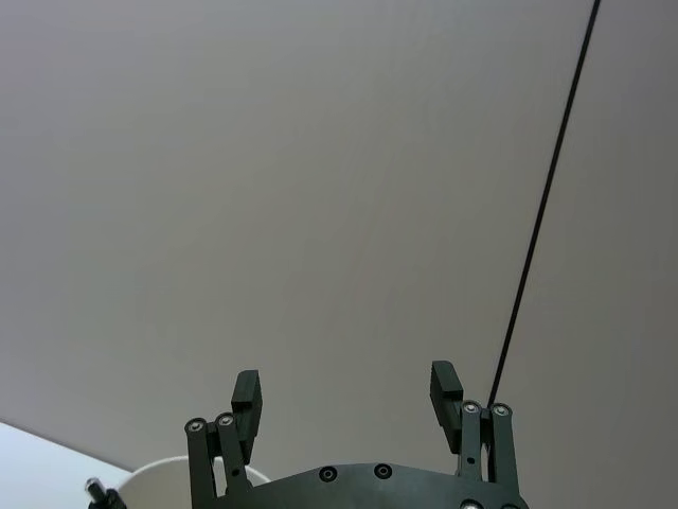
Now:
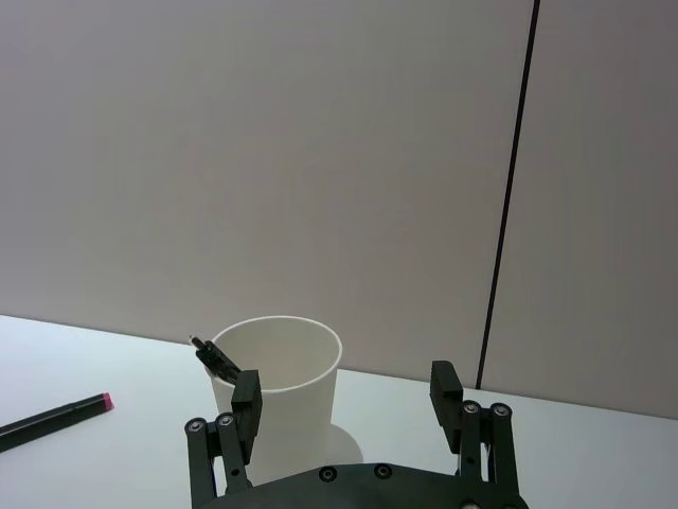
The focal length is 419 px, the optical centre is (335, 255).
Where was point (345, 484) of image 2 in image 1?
on the gripper
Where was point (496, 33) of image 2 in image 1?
[515, 194]
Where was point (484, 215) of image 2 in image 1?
[479, 377]
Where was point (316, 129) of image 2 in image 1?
[313, 246]
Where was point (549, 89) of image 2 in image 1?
[562, 259]
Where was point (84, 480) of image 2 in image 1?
out of view
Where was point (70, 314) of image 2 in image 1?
out of view
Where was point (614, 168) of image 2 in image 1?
[624, 355]
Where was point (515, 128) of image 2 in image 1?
[523, 291]
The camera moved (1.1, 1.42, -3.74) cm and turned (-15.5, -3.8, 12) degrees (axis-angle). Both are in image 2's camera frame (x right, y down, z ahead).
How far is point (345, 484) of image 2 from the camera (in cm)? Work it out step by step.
Match in image 1: it moves with the camera, so can't triangulate
Estimated depth ≈ 9.6 cm
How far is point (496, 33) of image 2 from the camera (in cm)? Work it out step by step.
Match in image 1: (515, 194)
Lens distortion: small
With the camera's turn undone = (515, 194) rotated by (15.5, 3.8, -12) degrees = (536, 21)
Shift in x = 536 - 496 = 40 px
Pixels from centre = 536 - 335 = 201 px
Depth = (focal length * move right - pixels from centre * move ahead) / shift = (419 * 1.1 - 201 * (-3.74)) / 40 = (460.9 - (-751.74)) / 40 = 1212.64 / 40 = 30.3 cm
